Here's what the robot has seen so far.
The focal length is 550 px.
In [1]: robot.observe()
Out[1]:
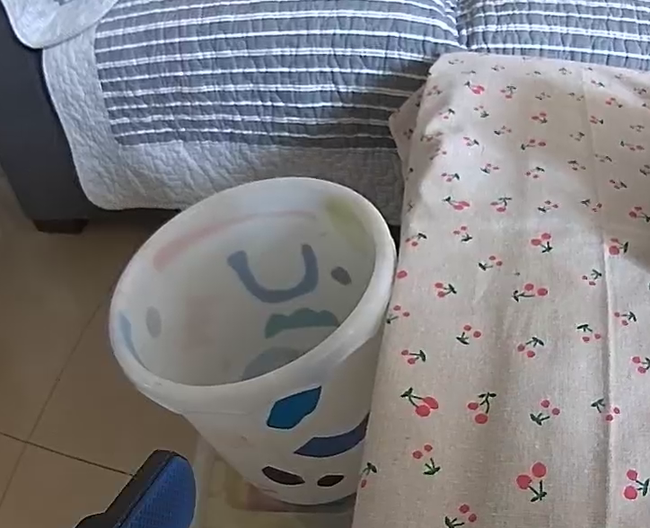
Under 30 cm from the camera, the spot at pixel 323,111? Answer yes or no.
no

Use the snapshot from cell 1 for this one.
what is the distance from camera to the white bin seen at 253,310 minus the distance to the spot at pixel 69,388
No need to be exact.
My estimate is -22 cm.

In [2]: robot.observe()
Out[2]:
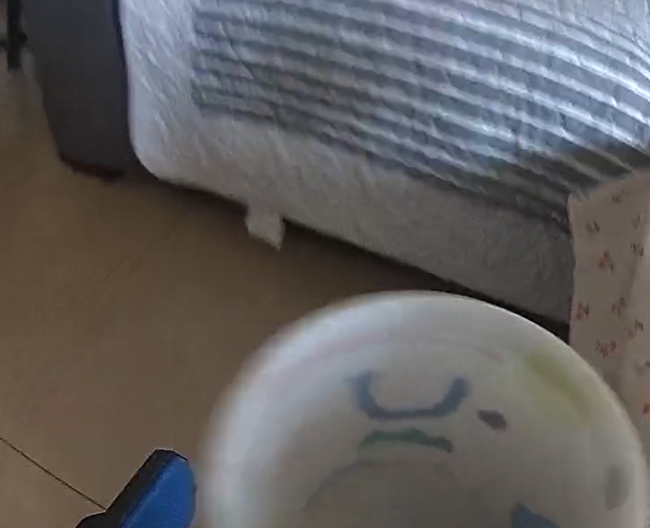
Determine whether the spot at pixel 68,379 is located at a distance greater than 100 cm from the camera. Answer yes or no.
no

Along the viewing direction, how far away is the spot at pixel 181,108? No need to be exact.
Estimated at 57 cm.

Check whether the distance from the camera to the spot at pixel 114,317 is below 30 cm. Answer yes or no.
no

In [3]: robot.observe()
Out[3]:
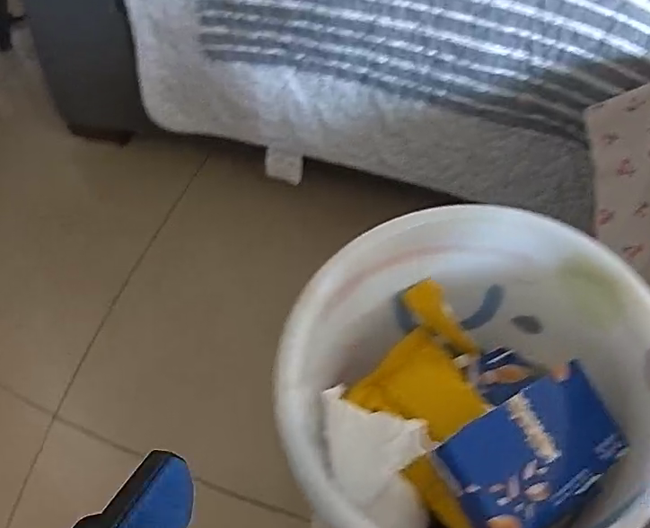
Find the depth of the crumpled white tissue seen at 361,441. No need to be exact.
The depth is 25 cm.

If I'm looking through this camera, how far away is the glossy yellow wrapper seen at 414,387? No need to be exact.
Its depth is about 28 cm.

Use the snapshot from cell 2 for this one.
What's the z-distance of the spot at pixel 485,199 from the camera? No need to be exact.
I'd estimate 48 cm.

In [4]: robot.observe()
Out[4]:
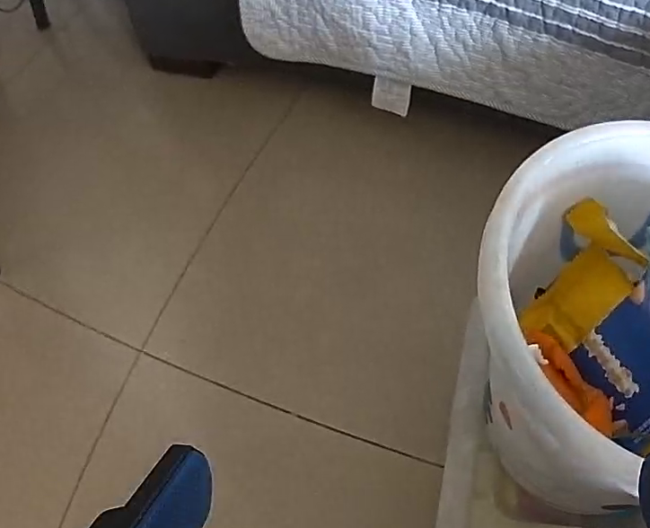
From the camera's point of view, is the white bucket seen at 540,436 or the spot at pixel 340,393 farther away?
the spot at pixel 340,393

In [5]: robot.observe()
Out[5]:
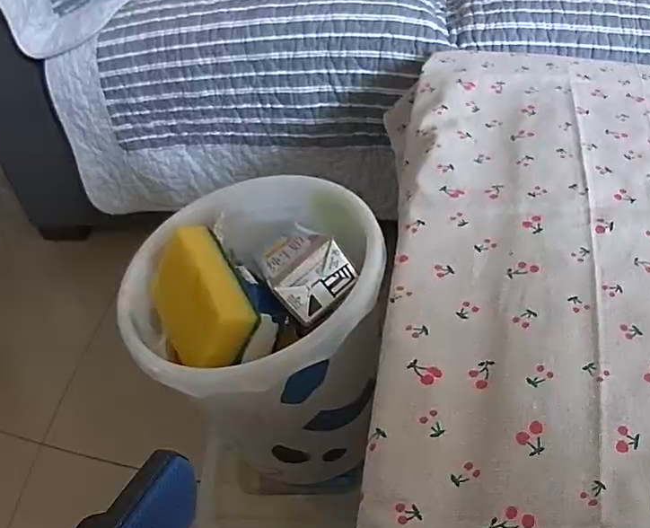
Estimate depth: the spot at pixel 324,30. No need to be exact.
57 cm or so.

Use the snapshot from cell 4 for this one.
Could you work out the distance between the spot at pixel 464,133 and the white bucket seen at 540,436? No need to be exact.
Around 52 cm, point to point.

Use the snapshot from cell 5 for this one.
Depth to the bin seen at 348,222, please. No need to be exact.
Approximately 39 cm.

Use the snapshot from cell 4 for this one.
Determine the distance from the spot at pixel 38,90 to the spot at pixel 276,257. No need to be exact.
Around 57 cm, point to point.

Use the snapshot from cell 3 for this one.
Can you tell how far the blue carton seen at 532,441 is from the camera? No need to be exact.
Maybe 23 cm.

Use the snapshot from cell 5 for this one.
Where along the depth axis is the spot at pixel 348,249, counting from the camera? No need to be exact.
Approximately 40 cm.

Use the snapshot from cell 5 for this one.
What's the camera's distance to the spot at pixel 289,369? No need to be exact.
Around 30 cm.

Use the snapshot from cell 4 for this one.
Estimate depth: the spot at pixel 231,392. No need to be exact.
It's roughly 52 cm from the lens.

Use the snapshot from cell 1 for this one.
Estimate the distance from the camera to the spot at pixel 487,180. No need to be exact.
Looks like 37 cm.

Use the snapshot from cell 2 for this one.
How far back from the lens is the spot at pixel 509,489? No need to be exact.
Around 29 cm.

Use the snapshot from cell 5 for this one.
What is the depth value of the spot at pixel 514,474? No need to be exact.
Somewhere near 22 cm.

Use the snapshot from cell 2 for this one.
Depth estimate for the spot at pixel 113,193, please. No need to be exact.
I'd estimate 77 cm.

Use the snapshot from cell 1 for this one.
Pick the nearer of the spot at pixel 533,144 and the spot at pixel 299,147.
The spot at pixel 533,144 is nearer the lens.

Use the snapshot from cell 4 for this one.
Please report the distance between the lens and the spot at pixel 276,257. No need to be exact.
59 cm, roughly.

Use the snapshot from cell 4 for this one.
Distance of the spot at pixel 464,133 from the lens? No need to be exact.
65 cm, roughly.

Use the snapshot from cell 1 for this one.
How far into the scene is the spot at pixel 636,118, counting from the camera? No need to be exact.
Depth: 39 cm.

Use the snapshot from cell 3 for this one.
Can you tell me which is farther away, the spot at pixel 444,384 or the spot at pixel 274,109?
That's the spot at pixel 274,109.

